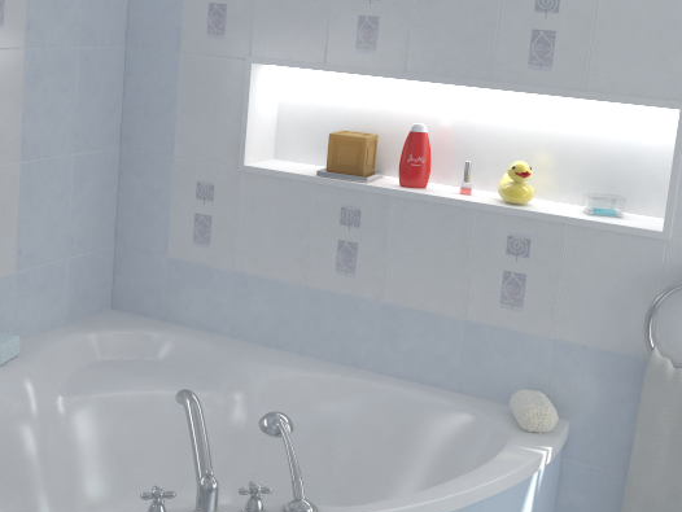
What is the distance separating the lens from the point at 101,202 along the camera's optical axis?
3694mm

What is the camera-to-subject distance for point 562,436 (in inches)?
124

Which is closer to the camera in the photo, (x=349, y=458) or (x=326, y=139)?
(x=349, y=458)

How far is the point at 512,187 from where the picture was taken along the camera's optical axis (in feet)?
10.6

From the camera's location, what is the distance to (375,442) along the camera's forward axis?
3.37 m

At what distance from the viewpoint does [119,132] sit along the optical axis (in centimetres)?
372

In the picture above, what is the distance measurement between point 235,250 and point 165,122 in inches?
18.6

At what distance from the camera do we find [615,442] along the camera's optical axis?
3.22 metres

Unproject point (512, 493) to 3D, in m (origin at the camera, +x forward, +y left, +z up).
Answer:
(2.91, -0.42, -0.58)

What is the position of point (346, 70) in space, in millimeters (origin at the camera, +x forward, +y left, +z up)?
(3350, -17, 541)

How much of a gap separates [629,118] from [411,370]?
37.1 inches

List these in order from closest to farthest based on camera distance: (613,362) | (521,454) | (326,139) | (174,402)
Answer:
(521,454), (613,362), (174,402), (326,139)

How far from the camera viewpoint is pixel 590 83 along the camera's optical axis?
308 cm

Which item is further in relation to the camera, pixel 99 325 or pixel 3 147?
pixel 99 325

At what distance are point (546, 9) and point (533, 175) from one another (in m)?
0.51

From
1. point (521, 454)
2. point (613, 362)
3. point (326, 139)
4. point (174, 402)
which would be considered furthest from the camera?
point (326, 139)

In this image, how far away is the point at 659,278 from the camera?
10.1 feet

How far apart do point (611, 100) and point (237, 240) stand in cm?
121

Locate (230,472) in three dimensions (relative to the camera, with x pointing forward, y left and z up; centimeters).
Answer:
(337, 32, -63)

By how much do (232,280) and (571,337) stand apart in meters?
1.06

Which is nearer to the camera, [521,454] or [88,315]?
[521,454]

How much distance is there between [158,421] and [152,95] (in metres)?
1.04

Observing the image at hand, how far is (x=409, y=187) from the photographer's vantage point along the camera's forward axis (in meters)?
3.40
